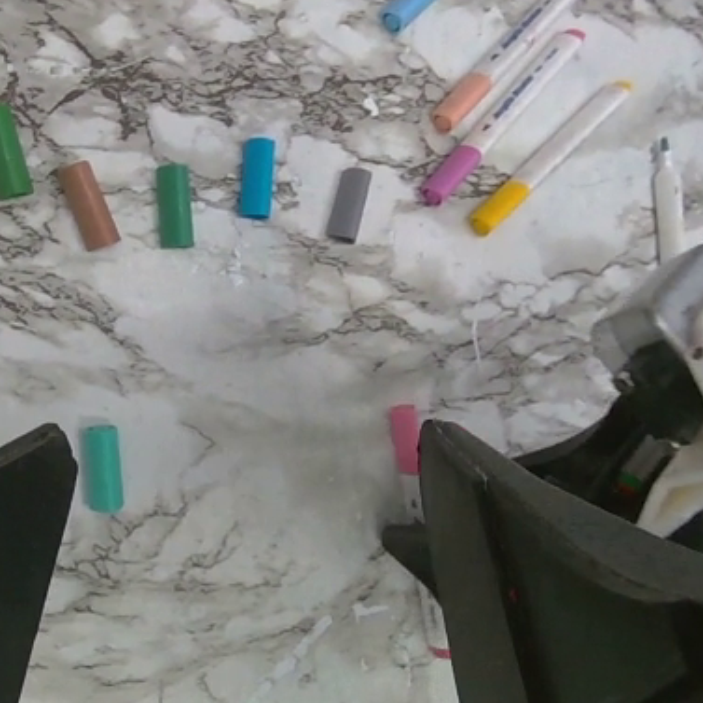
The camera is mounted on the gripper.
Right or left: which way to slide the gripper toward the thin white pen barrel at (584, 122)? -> right
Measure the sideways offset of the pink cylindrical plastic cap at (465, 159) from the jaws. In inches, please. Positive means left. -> -3.6
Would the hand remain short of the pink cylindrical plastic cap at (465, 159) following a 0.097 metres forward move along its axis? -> yes
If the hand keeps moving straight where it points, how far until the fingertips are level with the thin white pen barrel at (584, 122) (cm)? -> 23.4
